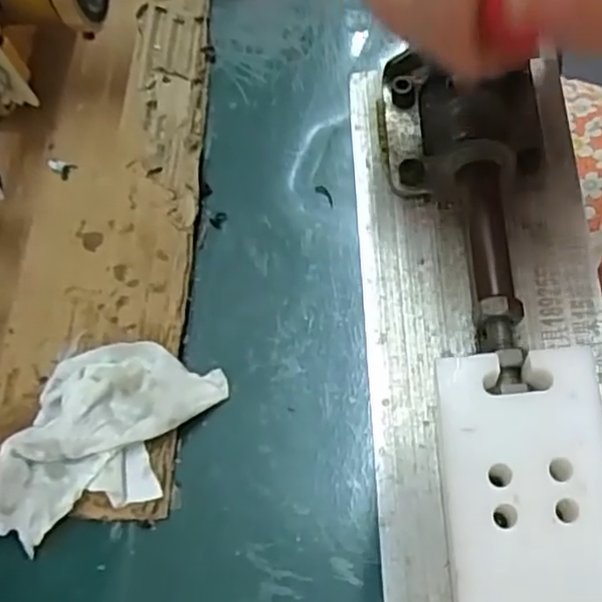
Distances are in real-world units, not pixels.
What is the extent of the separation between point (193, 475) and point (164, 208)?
96mm

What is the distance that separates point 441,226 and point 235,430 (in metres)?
0.098

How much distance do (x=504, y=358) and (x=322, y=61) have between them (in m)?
0.157

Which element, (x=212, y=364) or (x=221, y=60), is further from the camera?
(x=221, y=60)

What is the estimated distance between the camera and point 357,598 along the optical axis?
0.648ft

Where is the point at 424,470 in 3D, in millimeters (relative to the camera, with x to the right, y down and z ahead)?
(38, 52, 199)

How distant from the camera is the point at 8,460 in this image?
8.48 inches

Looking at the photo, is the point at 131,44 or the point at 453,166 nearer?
the point at 453,166

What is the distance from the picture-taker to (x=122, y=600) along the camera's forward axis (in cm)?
21.0

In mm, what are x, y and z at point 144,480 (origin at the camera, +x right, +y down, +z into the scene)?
(-46, 56, 217)

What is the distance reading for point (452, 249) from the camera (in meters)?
0.226

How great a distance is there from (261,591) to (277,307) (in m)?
0.094

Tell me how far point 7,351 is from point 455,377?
0.154m

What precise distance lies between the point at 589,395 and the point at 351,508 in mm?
88

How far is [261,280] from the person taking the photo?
9.67 inches

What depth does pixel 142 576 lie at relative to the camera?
0.212 m

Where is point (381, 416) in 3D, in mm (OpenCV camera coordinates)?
(26, 37, 209)

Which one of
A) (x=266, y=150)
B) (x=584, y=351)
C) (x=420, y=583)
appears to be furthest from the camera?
(x=266, y=150)

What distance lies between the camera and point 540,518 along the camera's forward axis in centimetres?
14.8

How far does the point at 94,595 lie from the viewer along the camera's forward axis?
0.698 feet

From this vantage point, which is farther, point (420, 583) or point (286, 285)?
point (286, 285)

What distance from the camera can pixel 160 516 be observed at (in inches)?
8.55

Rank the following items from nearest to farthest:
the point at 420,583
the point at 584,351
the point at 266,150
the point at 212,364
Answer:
the point at 584,351 < the point at 420,583 < the point at 212,364 < the point at 266,150
